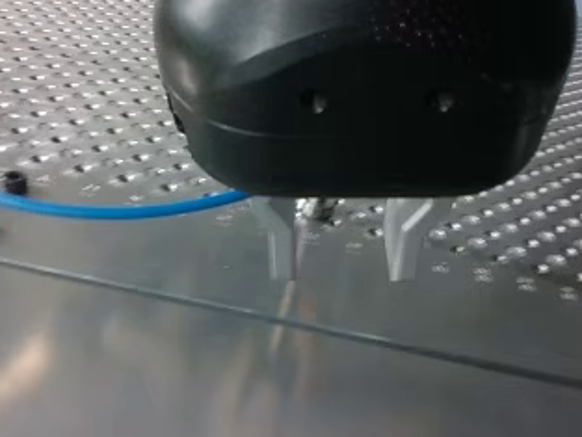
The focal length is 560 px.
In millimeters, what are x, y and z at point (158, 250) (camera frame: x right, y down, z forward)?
(-53, 13, 229)

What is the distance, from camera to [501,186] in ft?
1.069

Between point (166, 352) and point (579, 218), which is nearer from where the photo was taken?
point (166, 352)

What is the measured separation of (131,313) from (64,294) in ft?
0.080

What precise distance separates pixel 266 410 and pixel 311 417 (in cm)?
1.4

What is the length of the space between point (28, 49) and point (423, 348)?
11.92 inches

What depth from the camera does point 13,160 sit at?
259 mm

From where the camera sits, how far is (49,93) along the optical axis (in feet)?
1.042

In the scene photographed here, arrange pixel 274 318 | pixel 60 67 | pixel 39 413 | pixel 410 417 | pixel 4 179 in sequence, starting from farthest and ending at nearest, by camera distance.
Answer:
pixel 60 67, pixel 4 179, pixel 274 318, pixel 410 417, pixel 39 413

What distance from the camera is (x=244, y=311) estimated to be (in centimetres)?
21.0

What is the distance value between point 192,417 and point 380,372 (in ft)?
0.224

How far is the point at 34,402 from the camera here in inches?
6.44

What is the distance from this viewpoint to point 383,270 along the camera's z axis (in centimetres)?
24.6

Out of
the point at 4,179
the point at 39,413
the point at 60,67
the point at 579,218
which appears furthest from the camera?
the point at 60,67

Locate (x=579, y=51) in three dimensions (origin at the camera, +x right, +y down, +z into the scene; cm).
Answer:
(31.5, -18.3, 62.0)

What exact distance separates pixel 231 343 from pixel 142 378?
0.108 ft

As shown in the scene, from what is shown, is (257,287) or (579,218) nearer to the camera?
(257,287)

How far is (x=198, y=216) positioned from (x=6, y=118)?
4.74 inches

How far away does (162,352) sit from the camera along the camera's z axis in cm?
18.8

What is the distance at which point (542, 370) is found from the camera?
21.4cm

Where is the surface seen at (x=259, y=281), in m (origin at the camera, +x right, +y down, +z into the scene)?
(-0.013, 0.025, 0.225)

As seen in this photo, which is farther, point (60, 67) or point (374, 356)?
point (60, 67)

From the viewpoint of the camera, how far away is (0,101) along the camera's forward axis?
0.302 meters
